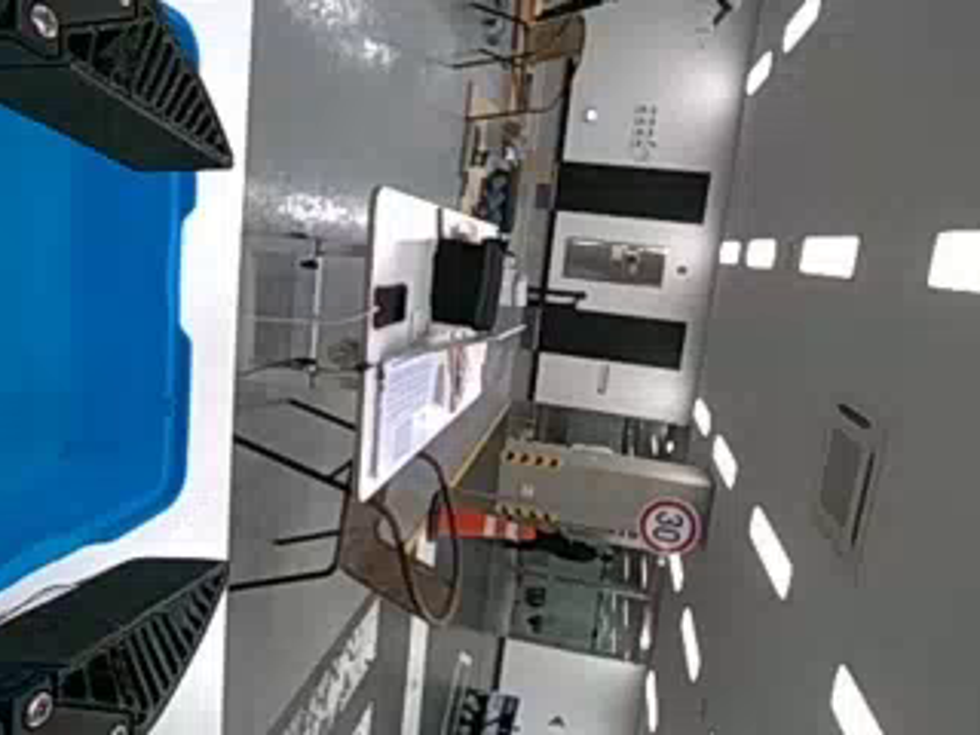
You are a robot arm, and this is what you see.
**Question:** On the screen, to get to the blue bin @ (53, 338), which vertical direction does the round red-ringed sign need to take?
**Answer:** up

**Question:** As the image shows it, is the round red-ringed sign left or right of the blue bin @ (53, 338)?
**Answer:** right

**Question:** Compared with 30 centimeters, is the round red-ringed sign narrower? Return a boolean.
**Answer:** false

